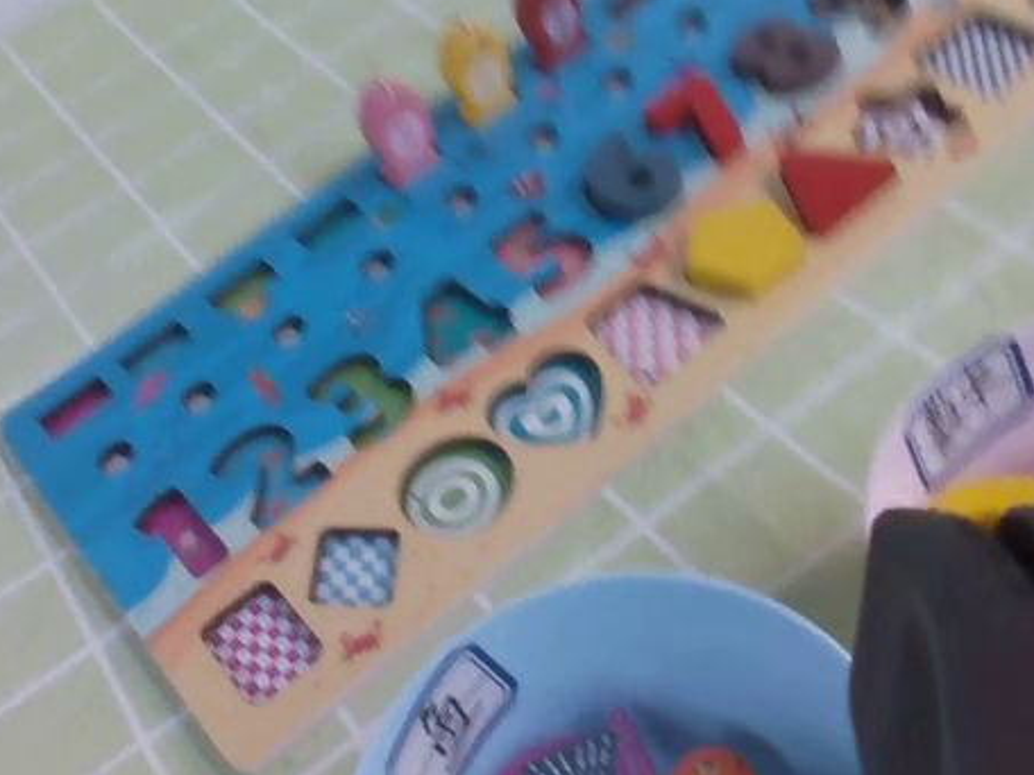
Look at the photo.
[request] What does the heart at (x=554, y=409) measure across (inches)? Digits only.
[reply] 1.2
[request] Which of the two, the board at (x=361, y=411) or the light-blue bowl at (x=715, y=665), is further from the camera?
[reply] board
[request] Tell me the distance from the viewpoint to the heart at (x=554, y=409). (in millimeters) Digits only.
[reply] 413
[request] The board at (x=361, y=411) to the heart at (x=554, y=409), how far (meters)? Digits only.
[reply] 0.062
